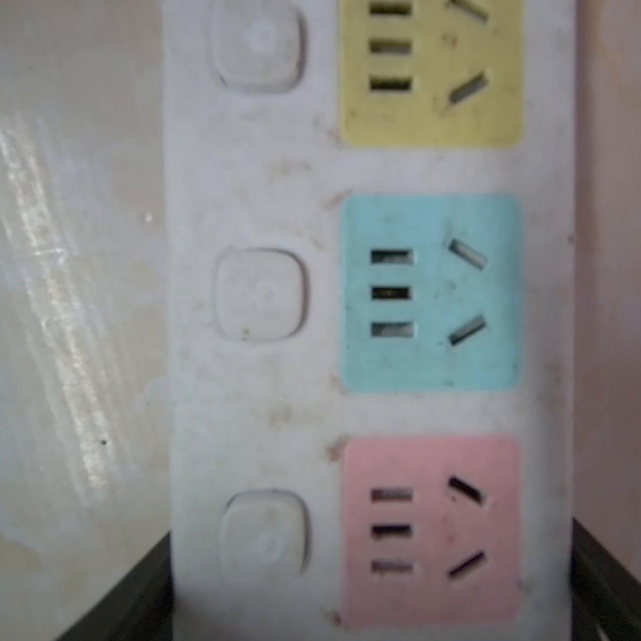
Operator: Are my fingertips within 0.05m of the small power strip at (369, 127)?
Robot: No
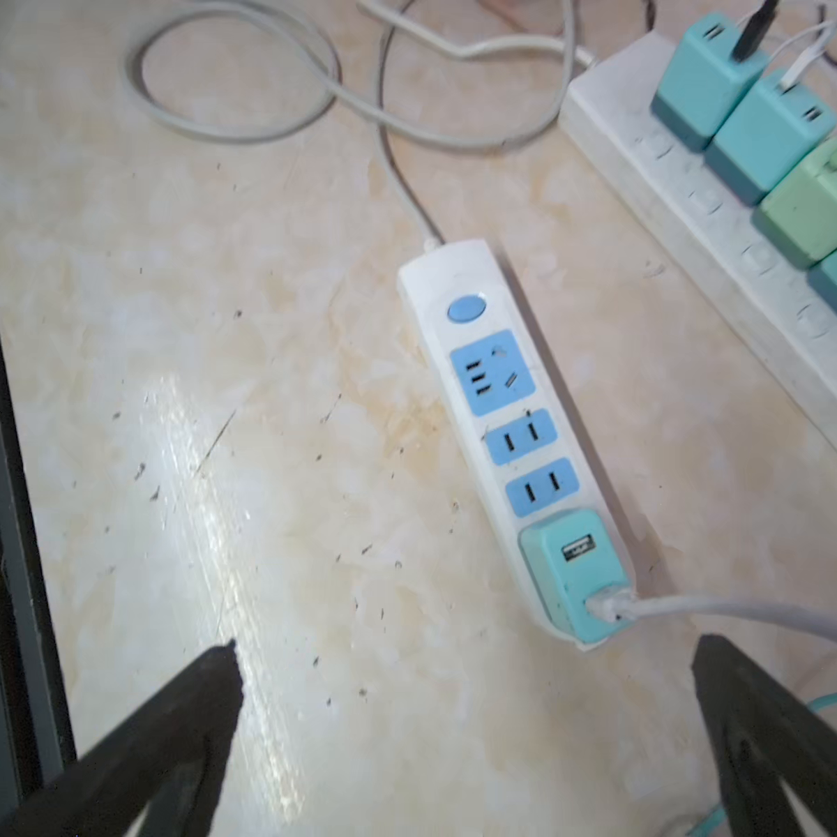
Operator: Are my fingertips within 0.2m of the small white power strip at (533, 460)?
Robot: Yes
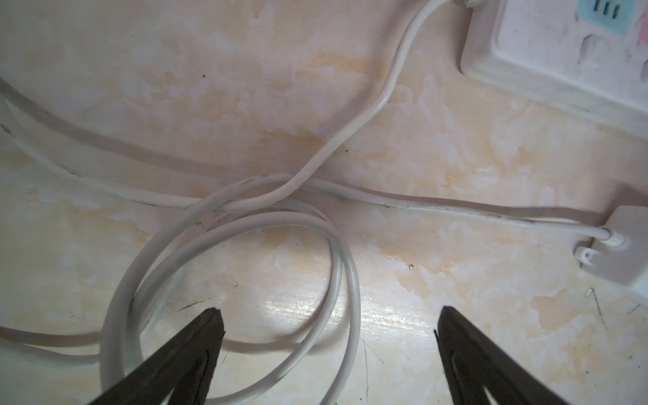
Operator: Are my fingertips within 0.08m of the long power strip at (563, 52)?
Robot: No
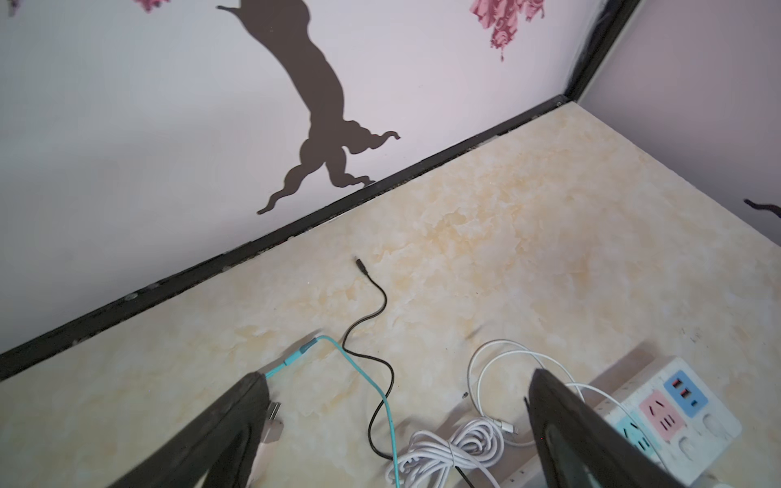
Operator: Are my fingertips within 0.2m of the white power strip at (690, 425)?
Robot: No
